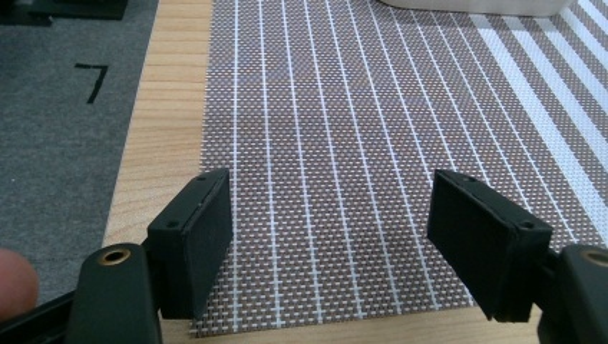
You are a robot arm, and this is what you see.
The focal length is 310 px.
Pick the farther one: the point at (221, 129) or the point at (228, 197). The point at (221, 129)
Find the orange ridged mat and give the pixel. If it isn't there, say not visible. not visible
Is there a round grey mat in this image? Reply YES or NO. NO
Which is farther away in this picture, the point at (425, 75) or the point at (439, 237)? The point at (425, 75)
